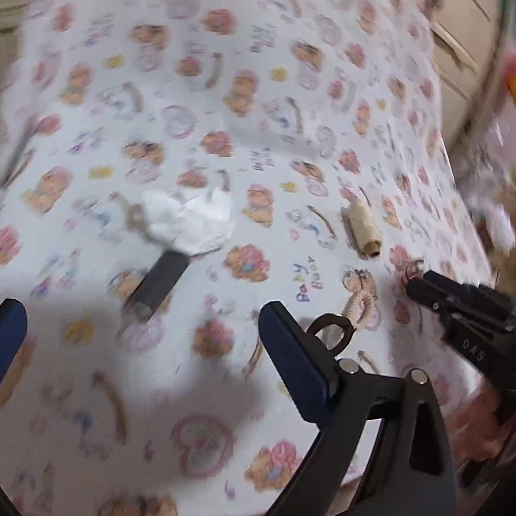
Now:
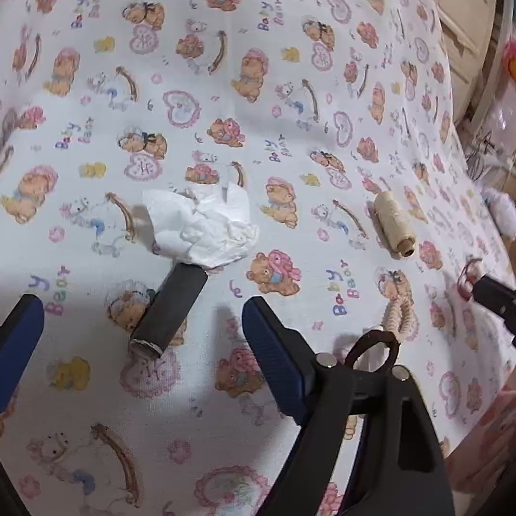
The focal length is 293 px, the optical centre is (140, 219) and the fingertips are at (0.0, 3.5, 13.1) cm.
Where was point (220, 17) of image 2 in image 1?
[216, 40]
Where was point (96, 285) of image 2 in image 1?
[100, 265]
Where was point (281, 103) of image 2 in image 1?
[267, 118]
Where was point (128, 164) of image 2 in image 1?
[131, 168]
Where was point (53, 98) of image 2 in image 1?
[68, 108]
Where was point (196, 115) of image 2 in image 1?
[191, 128]
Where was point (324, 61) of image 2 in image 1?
[311, 80]
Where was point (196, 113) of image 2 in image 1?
[191, 125]
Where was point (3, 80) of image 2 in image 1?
[25, 90]
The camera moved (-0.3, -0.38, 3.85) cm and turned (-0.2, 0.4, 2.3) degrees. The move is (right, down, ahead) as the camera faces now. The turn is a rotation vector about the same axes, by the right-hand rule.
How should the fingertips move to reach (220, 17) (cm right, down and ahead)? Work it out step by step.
Same point in image 1: (216, 40)
Lens distortion: too large to triangulate
Depth ≈ 20.5 cm
Right of the camera ≈ 7.0 cm
Down from the camera ≈ -17.6 cm
From the fingertips = (right, down, depth) - fingertips = (7.0, -17.6, 20.5) - (0.0, 3.5, 13.1) = (7.0, -21.1, 7.4) cm
Would closing now pinch that exact spot? no
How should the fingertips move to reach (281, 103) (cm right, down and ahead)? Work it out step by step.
Same point in image 1: (267, 118)
Lens distortion: too large to triangulate
Depth ≈ 22.2 cm
Right of the camera ≈ 12.4 cm
Down from the camera ≈ -10.2 cm
From the fingertips = (right, down, depth) - fingertips = (12.4, -10.2, 22.2) - (0.0, 3.5, 13.1) = (12.4, -13.7, 9.1) cm
Would closing now pinch that exact spot? no
